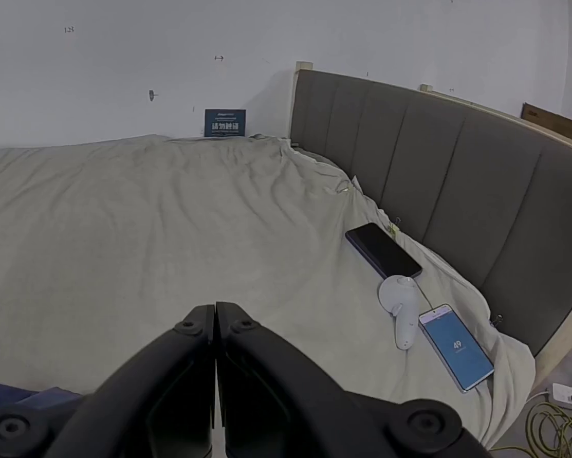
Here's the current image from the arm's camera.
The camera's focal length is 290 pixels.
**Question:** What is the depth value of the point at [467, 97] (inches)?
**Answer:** approx. 64.7 inches

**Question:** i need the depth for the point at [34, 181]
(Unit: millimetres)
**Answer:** approx. 584 millimetres

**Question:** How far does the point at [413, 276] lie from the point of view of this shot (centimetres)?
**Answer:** approx. 51.8 centimetres

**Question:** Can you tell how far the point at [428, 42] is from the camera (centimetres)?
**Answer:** approx. 132.2 centimetres

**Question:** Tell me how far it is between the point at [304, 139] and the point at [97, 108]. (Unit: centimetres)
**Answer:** approx. 82.9 centimetres

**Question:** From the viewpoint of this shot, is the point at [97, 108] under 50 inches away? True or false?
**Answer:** true

